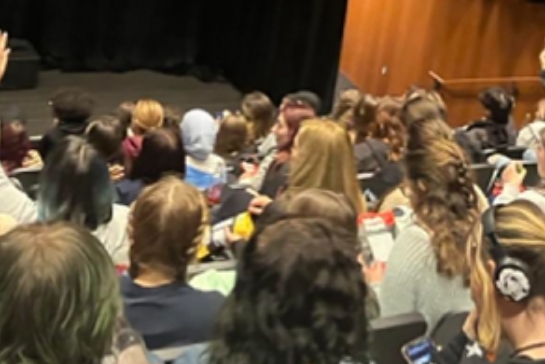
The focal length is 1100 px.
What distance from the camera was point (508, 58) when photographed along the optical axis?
9.51 meters

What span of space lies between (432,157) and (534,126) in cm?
297

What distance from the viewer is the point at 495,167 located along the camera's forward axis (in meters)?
5.06

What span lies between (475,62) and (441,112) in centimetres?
561

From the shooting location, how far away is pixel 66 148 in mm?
3294

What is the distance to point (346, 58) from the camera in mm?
12144

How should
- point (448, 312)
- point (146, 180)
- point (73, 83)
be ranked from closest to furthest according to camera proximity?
point (448, 312)
point (146, 180)
point (73, 83)

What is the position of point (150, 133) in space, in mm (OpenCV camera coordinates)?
(-467, -185, 4194)

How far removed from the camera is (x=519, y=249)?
223cm

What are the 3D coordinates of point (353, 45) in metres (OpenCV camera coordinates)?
(0.89, -1.49, 11.99)

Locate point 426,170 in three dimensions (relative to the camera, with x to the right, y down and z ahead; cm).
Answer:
(45, -3, 317)

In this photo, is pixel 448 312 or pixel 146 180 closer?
pixel 448 312

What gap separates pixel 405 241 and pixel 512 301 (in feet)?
2.99

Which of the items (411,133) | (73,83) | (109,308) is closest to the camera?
(109,308)

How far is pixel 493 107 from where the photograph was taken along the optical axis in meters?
6.10

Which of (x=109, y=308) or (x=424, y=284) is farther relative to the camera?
(x=424, y=284)

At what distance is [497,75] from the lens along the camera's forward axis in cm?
968

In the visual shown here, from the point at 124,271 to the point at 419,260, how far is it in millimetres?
882

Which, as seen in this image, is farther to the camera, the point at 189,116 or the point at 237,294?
the point at 189,116

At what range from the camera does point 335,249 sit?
2.04m

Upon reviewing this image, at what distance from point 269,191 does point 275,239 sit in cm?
240

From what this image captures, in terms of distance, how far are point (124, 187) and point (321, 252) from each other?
7.62 ft

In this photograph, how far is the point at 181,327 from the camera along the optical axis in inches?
109
